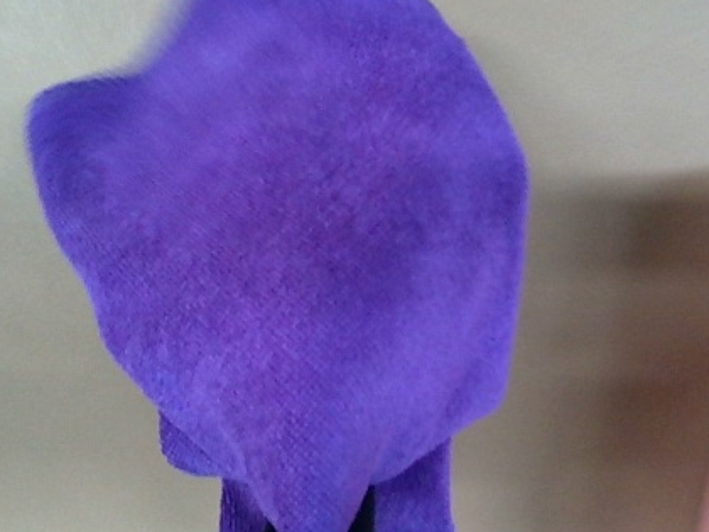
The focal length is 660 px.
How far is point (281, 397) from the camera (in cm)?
16.0
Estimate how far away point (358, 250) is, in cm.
17.9
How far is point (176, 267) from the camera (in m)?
0.175
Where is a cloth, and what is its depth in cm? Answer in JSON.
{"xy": [284, 203], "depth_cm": 18.3}
